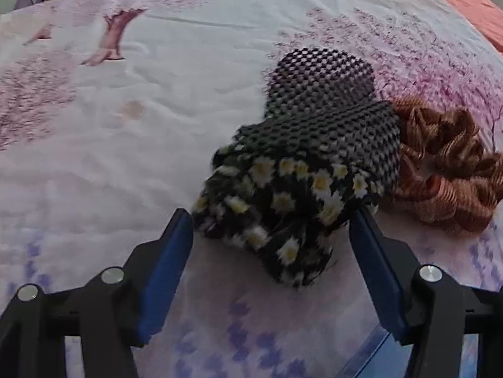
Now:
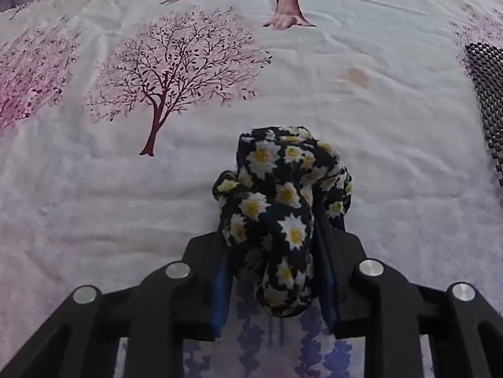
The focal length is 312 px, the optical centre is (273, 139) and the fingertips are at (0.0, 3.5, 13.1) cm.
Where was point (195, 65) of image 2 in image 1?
[21, 108]
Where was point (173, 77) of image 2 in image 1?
[6, 120]
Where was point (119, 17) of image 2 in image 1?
out of view
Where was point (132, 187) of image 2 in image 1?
out of view
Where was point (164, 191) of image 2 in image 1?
out of view
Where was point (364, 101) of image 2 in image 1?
[130, 133]
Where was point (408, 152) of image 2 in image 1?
[151, 184]
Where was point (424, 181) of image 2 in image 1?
[155, 213]
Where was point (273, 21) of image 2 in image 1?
[91, 58]
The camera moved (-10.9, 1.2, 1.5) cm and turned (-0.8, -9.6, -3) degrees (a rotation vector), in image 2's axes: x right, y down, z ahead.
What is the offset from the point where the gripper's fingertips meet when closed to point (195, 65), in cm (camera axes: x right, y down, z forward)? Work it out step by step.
Match in image 1: (21, 108)
Lens distortion: too large to triangulate
Depth by eye ≈ 19.7 cm
Right of the camera ≈ -5.2 cm
Down from the camera ≈ -4.9 cm
From the fingertips = (right, down, depth) − fingertips = (-5.2, -4.9, 19.7) − (0.0, 3.5, 13.1) = (-5.2, -8.4, 6.6) cm
Between the fingers? no
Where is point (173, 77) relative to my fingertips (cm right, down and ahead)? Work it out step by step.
Match in image 1: (6, 120)
Lens distortion: too large to triangulate
Depth by eye ≈ 19.0 cm
Right of the camera ≈ -6.4 cm
Down from the camera ≈ -4.0 cm
From the fingertips = (right, down, depth) − fingertips = (-6.4, -4.0, 19.0) − (0.0, 3.5, 13.1) = (-6.4, -7.5, 5.9) cm
Between the fingers? no
